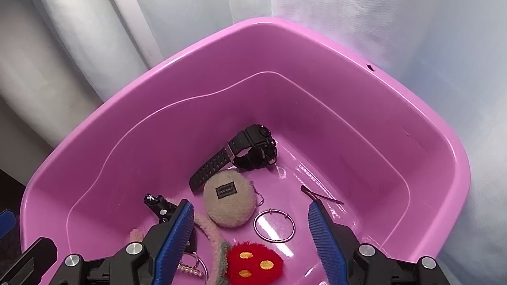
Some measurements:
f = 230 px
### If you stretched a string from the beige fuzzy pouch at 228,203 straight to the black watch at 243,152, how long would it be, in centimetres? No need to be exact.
7 centimetres

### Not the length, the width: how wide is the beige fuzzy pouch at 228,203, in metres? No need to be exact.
0.07 metres

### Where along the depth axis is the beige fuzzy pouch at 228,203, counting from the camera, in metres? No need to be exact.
0.26 metres

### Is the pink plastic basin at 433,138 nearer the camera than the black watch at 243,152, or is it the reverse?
The pink plastic basin

